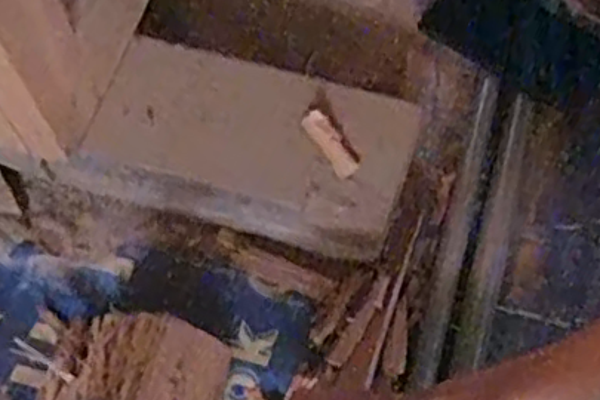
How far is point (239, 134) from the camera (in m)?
0.61
